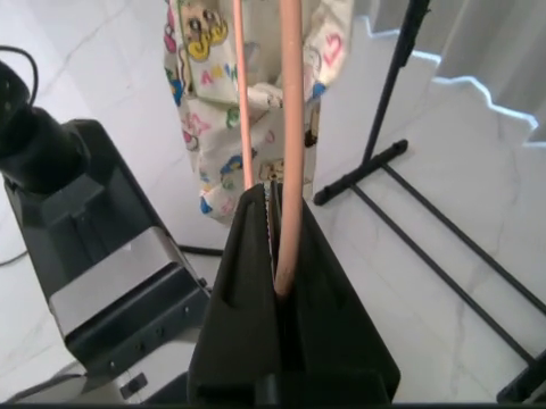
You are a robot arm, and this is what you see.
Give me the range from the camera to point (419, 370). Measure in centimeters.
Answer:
100.0 centimeters.
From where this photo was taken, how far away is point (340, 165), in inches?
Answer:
52.1 inches.
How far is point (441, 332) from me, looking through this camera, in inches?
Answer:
41.1 inches.
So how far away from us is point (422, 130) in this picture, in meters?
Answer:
1.388 meters.
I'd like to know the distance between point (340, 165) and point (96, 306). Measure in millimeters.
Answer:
1072 millimeters.
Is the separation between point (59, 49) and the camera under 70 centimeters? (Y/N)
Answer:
N.
